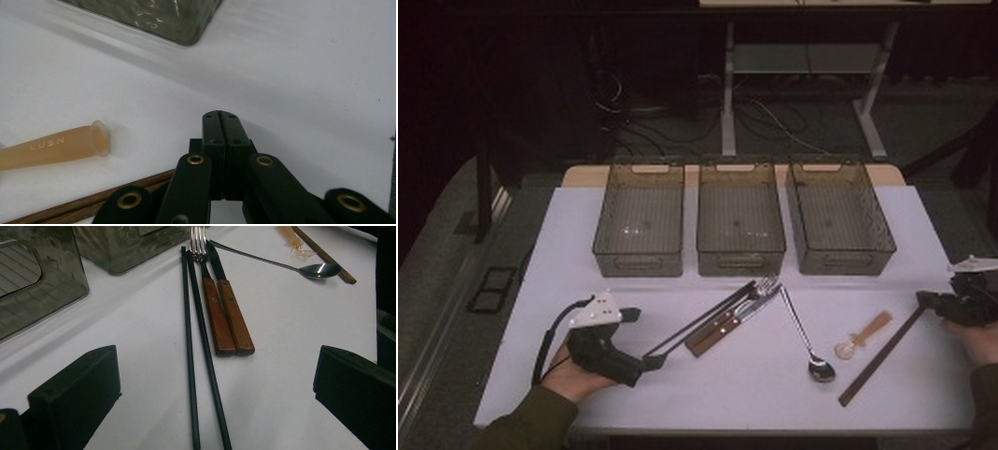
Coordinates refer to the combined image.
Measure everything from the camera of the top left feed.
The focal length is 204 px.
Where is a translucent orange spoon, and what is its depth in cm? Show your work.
Location: (53, 147)
Edges: (52, 134), (56, 163)
Size in pixels = √((56 - 52)² + (163 - 134)²) = 29 px
Actual size ≈ 1.6 cm
Depth = focal length · actual size / size in pixels = 204 · 1.6 / 29 = 11.3 cm
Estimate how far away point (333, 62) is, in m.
0.141
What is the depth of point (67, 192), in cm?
11.4
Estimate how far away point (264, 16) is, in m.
0.161
